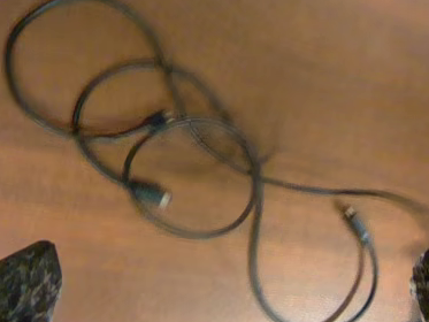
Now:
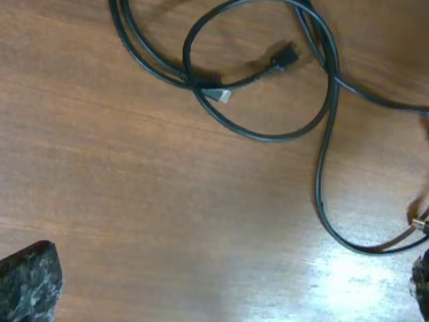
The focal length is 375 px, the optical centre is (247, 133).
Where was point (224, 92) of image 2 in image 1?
[164, 198]
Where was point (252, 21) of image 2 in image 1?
[184, 138]
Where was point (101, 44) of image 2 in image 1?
[56, 167]
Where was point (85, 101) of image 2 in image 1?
[40, 218]
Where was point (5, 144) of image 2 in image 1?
out of view
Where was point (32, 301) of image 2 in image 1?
on the gripper
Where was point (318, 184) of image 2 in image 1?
[254, 272]
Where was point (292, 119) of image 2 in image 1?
[225, 215]
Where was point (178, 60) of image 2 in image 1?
[123, 175]
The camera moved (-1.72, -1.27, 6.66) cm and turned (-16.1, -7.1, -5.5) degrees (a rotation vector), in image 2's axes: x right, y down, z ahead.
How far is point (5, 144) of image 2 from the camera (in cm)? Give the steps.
Same point in image 1: out of view, so can't triangulate
Depth by eye ≈ 28.4 cm
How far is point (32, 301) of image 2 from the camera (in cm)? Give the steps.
Same point in image 1: it moves with the camera, so can't triangulate
Depth by eye ≈ 8.2 cm
